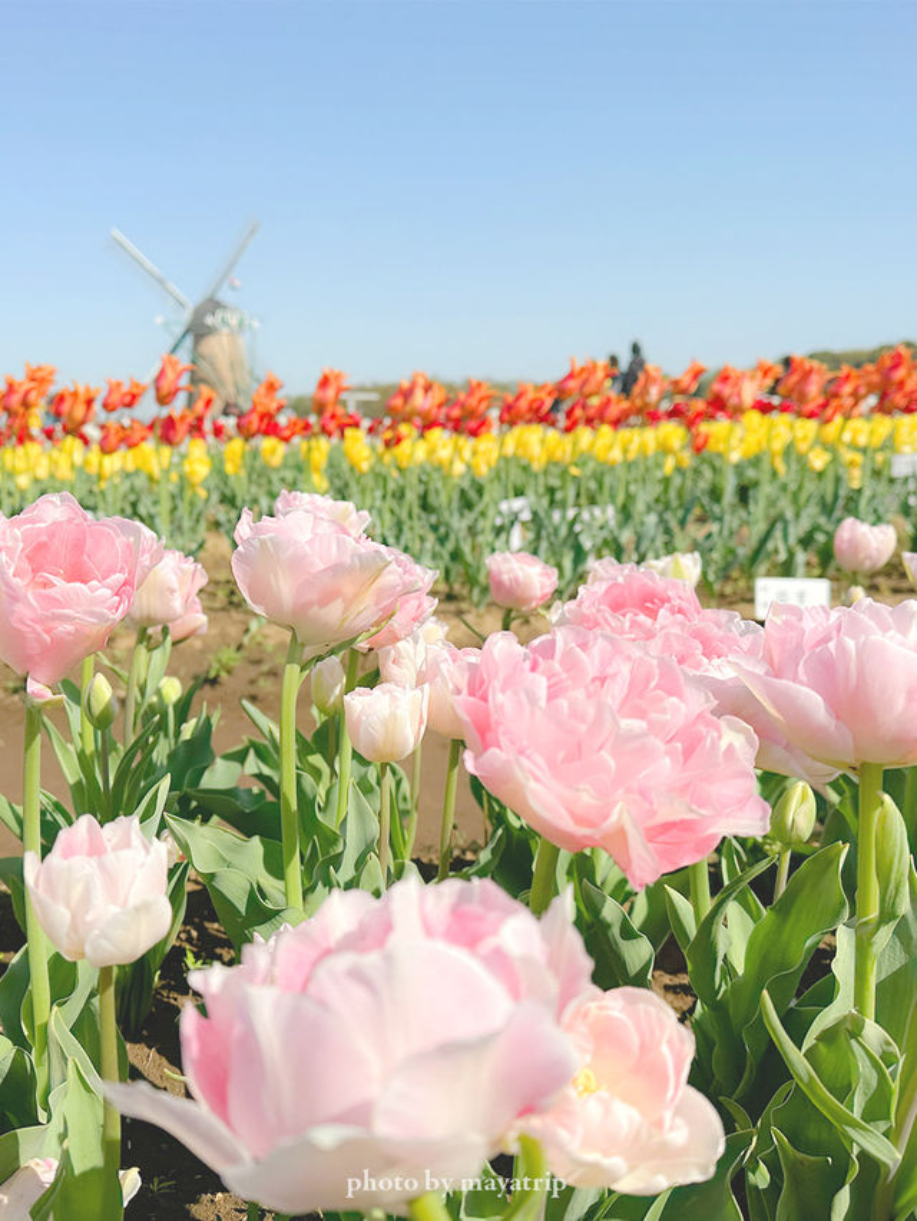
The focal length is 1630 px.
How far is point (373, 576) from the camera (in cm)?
78.6
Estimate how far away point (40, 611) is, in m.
0.752
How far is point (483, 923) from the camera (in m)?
0.515
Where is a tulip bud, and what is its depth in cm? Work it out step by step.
Position in the image: (386, 720)
Endpoints: (348, 733), (429, 702)
Size in the image = √((429 - 348)² + (733 - 702)²) = 87 px
Physical size ≈ 4.6 cm
Depth = focal length × physical size / size in the image = 1630 × 4.6 / 87 = 86.2 cm
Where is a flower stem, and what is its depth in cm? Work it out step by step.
Position in the image: (32, 920)
Endpoints: (29, 702), (43, 1104)
Size in the image = √((43 - 29)² + (1104 - 702)²) = 402 px
Physical size ≈ 19.8 cm
Depth = focal length × physical size / size in the image = 1630 × 19.8 / 402 = 80.3 cm
